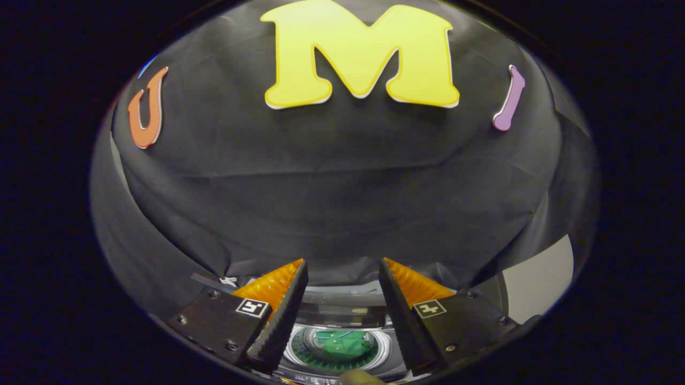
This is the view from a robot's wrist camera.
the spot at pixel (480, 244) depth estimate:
62cm
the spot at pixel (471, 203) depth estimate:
50cm
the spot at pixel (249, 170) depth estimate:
36cm
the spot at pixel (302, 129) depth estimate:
31cm
